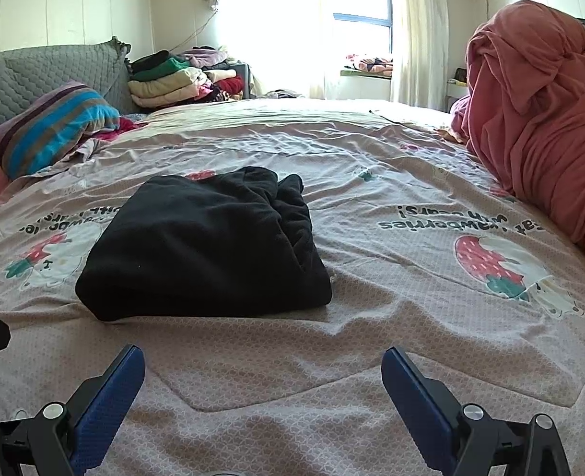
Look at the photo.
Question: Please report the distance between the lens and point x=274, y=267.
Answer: Approximately 0.206 m.

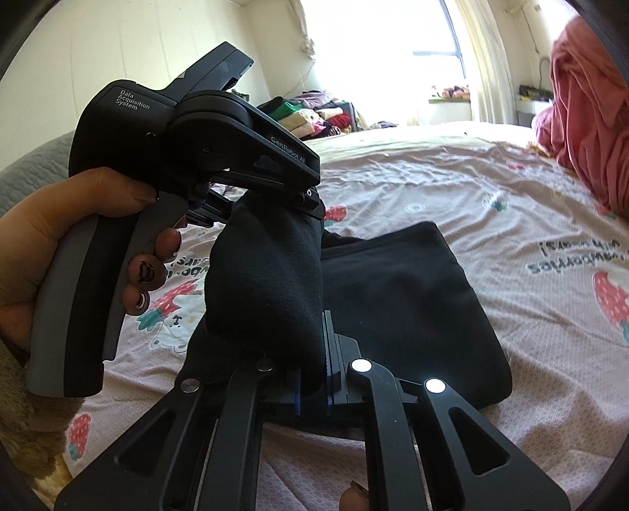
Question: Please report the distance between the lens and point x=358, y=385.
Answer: Approximately 0.072 m.

